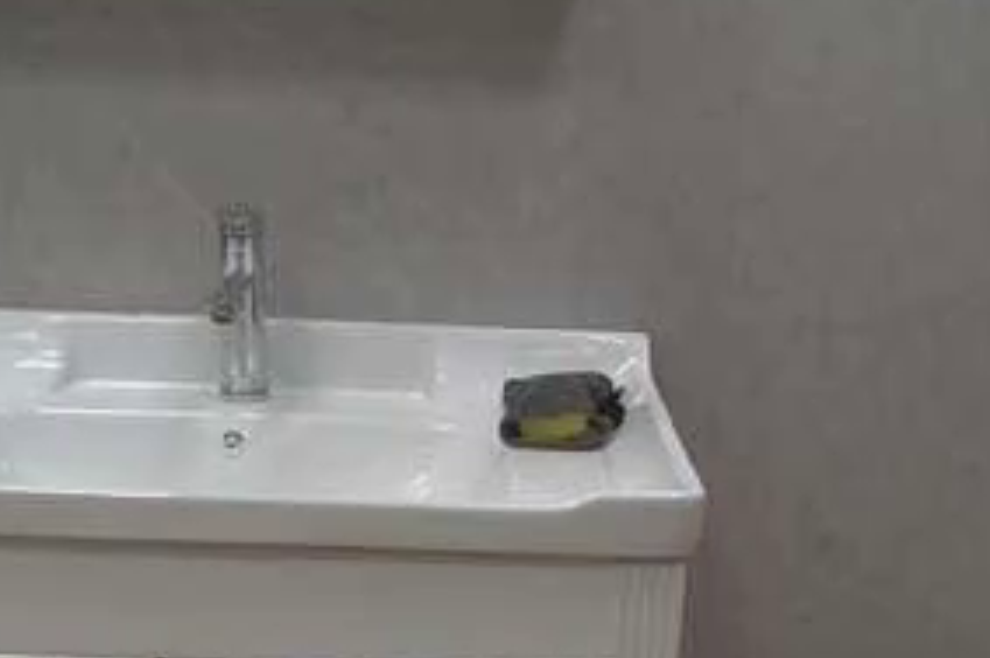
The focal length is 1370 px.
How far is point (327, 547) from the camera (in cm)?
98.3
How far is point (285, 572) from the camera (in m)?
0.99
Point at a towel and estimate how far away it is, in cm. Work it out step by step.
Pixel: (561, 411)
Endpoints: (501, 411), (624, 411)
Size in pixels = 624 - 501 = 123 px
Real size: about 11.2 cm
Depth = focal length * real size / size in pixels = 1370 * 11.2 / 123 = 124.7 cm
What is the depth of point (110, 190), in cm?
137.8
